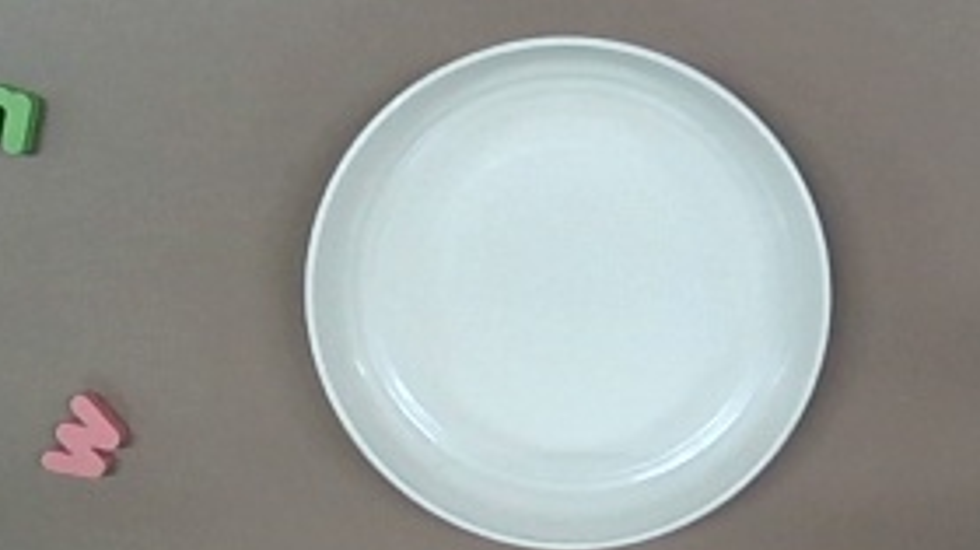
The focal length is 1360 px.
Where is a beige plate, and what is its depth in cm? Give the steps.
Pixel: (565, 296)
Endpoints: (306, 296), (834, 296)
Apparent span = 834 − 306 = 528 px
Physical span ≈ 20.0 cm
Distance = focal length × physical span / apparent span = 1360 × 20.0 / 528 = 51.5 cm
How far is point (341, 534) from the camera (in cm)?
56.3
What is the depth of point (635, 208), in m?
0.524
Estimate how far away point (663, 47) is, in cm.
51.4
